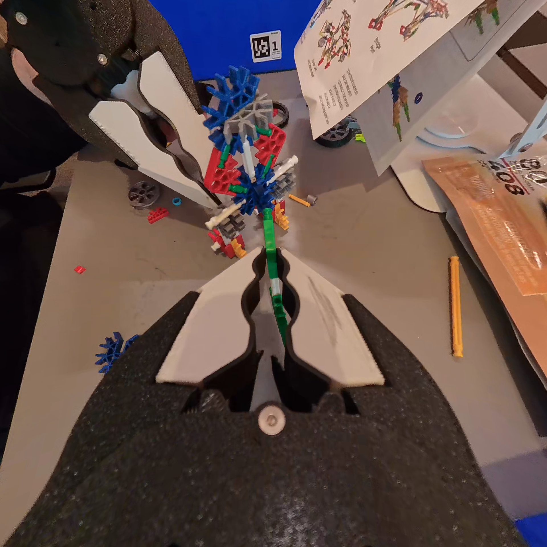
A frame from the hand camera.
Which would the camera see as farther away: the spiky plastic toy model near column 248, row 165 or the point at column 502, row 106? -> the point at column 502, row 106
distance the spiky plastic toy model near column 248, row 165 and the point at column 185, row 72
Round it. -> 0.08m
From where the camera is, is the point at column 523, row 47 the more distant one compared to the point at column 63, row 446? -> yep
